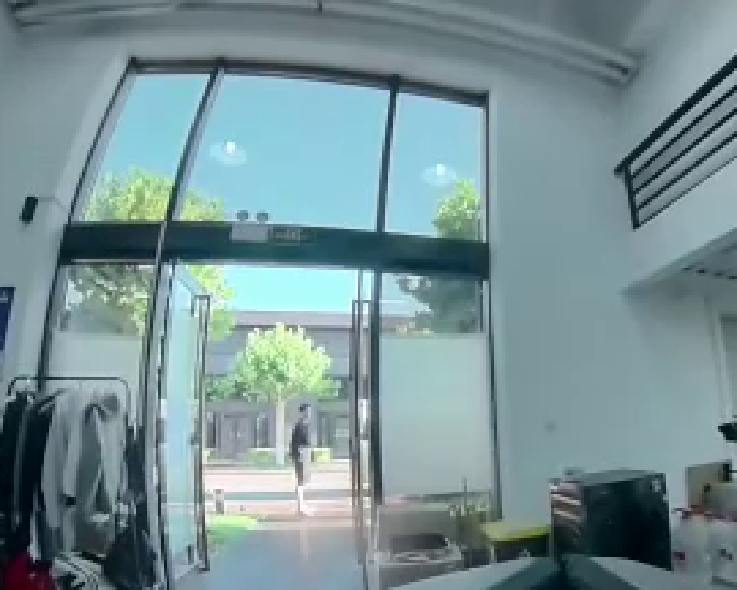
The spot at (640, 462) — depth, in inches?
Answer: In this image, the depth of the spot at (640, 462) is roughly 124.3 inches.
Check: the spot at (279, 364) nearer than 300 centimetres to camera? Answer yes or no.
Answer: No
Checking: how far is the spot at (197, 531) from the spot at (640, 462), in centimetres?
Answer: Going straight from the spot at (197, 531) to the spot at (640, 462) covers 439.2 centimetres.
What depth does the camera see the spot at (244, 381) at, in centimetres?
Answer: In this image, the depth of the spot at (244, 381) is roughly 400.1 centimetres.
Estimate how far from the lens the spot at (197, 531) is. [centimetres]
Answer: From the viewpoint of this photo, the spot at (197, 531) is 386.2 centimetres away.
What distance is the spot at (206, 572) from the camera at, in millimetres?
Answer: The camera sees the spot at (206, 572) at a depth of 3682 millimetres.
